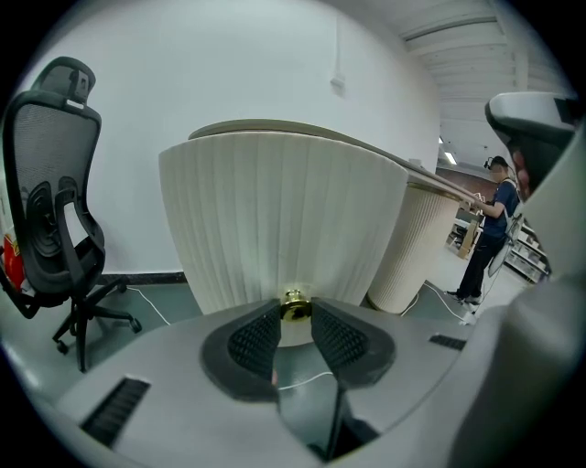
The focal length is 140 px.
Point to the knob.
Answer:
(293, 306)

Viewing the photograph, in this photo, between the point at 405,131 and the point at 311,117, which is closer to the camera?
the point at 311,117

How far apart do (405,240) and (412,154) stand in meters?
1.202

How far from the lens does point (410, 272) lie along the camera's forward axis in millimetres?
548

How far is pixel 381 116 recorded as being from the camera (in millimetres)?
753

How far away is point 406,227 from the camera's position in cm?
53.6

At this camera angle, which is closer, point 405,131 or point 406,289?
point 406,289

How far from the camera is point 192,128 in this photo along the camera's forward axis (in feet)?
1.476

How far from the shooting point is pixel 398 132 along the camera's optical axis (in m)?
0.870

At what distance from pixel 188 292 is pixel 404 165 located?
1140 mm

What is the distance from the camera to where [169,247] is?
621 mm

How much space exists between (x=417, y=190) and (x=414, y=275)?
1.340 feet

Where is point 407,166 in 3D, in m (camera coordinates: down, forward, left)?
(-0.169, 0.270, -0.288)

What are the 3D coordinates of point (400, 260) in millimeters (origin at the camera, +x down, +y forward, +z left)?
(135, 574, -525)

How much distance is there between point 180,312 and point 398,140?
200.9 cm

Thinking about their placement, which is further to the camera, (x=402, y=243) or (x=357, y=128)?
(x=357, y=128)

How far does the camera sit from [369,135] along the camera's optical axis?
788 millimetres

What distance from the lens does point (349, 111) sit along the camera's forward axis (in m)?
0.670
